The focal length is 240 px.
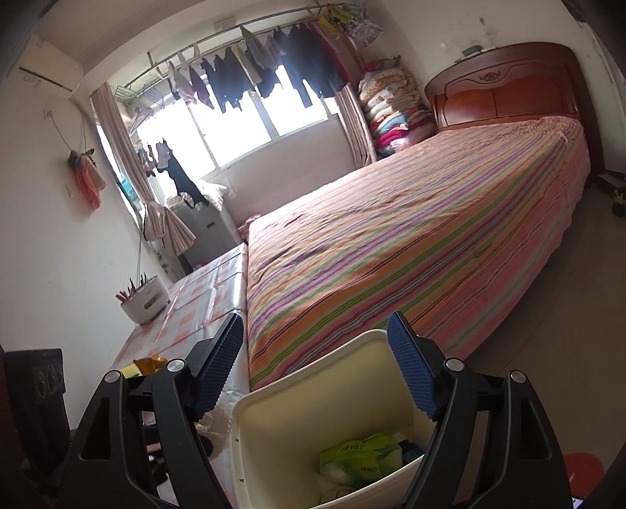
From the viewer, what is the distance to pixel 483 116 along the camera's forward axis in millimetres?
1338

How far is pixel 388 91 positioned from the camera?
197.1 centimetres

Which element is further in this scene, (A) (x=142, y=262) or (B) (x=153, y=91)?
(B) (x=153, y=91)

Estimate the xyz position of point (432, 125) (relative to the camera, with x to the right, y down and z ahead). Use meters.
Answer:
(1.252, -1.392, 2.066)

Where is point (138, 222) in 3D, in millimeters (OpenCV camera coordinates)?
(-1392, -269, 1517)

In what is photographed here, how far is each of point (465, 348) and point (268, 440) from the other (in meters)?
0.465

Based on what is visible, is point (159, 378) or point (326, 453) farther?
point (326, 453)

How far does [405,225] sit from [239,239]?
2.189m

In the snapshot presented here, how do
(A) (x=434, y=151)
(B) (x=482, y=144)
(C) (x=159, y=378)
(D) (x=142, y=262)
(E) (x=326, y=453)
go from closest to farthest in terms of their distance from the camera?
(C) (x=159, y=378) → (E) (x=326, y=453) → (B) (x=482, y=144) → (A) (x=434, y=151) → (D) (x=142, y=262)

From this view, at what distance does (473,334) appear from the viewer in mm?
456

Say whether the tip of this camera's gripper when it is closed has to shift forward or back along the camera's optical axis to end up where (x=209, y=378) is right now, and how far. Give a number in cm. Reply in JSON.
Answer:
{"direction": "back", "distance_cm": 5.3}

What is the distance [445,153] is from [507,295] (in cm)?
83.7

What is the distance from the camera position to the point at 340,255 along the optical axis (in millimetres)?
484

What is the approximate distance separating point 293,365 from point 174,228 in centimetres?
179.5

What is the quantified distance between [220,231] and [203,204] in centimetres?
31.5

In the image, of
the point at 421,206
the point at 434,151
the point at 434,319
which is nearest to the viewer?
the point at 434,319

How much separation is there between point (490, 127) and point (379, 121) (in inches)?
54.12

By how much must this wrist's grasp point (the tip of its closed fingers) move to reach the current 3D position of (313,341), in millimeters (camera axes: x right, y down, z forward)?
(-3, 100, 240)

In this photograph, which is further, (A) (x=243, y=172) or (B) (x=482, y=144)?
(A) (x=243, y=172)

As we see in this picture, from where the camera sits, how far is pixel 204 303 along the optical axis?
25.11 inches

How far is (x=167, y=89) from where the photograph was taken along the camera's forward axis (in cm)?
171.1

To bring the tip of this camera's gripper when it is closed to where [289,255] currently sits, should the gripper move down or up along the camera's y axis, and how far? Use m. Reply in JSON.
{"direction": "up", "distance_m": 0.039}

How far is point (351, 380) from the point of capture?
0.258 metres

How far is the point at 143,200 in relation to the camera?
1.532 meters

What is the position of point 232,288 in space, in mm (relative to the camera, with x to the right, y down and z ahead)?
(-233, 90, 648)

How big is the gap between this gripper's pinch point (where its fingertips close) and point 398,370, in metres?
0.194

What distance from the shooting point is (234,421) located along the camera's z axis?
0.216m
